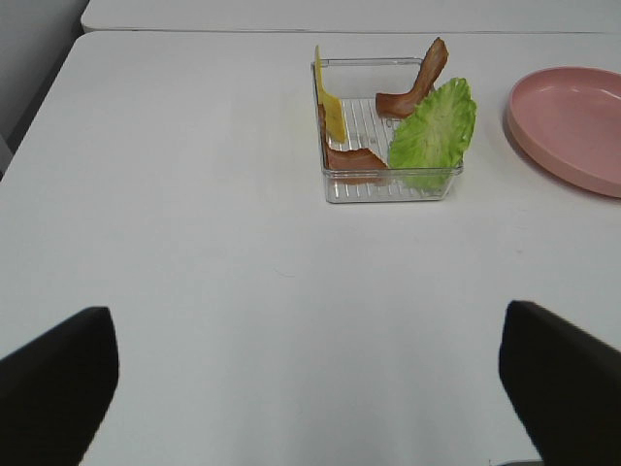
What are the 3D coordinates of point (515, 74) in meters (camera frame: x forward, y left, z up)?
(0.634, -0.272, 0.180)

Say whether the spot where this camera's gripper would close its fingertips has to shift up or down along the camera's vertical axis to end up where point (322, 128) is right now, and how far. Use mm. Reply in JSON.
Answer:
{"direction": "up", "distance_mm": 112}

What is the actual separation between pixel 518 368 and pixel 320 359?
0.271m

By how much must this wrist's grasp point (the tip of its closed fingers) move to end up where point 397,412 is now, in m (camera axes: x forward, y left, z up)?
(0.224, -0.063, -0.112)

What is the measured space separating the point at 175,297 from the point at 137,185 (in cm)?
14.2

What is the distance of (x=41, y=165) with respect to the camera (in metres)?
0.498

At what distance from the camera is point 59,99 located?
57.0 cm

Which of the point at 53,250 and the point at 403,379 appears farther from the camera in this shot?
the point at 53,250

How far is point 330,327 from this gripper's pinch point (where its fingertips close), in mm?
274

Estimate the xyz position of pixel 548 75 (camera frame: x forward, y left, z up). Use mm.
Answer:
(593, -294, 167)

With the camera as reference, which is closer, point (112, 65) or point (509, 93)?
point (509, 93)

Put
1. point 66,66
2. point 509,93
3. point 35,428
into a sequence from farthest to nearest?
point 66,66, point 509,93, point 35,428

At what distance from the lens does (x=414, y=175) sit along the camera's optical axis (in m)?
0.452

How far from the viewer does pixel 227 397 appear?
349 millimetres

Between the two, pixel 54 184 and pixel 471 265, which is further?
pixel 54 184

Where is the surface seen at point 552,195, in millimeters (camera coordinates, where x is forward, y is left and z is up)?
(494, -249, 16)

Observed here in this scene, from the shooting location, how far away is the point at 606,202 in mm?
489

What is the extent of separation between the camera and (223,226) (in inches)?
17.86

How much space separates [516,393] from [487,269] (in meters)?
0.335

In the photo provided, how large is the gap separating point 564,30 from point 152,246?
65.6 cm

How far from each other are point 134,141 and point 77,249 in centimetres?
14.9

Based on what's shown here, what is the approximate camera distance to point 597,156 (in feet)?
1.724

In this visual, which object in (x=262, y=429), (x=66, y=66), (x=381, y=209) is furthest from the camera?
(x=66, y=66)

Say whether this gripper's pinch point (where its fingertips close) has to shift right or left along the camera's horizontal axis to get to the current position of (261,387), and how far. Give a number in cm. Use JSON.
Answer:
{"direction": "left", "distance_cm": 3.5}

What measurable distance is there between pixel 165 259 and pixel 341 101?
0.964ft

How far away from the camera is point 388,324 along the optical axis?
39.1 centimetres

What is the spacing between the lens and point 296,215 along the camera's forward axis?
1.528 ft
